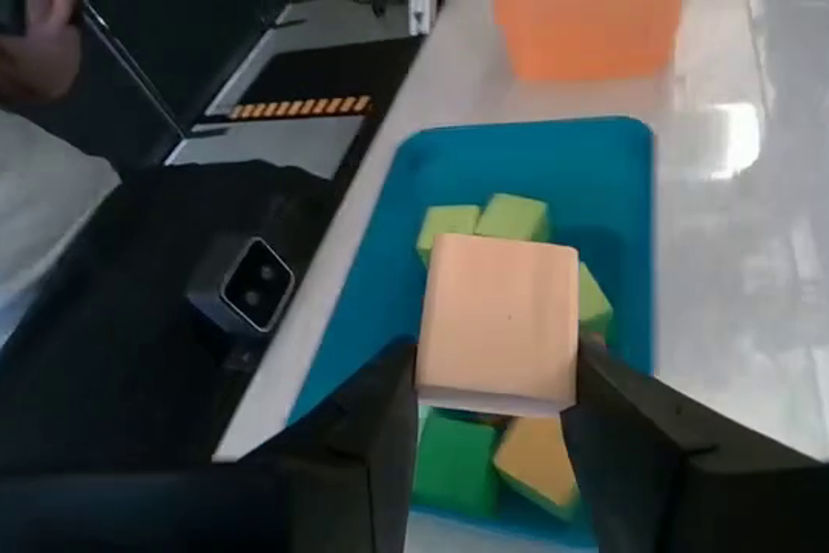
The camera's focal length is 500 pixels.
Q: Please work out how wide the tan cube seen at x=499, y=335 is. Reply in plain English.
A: Probably around 1.2 inches.
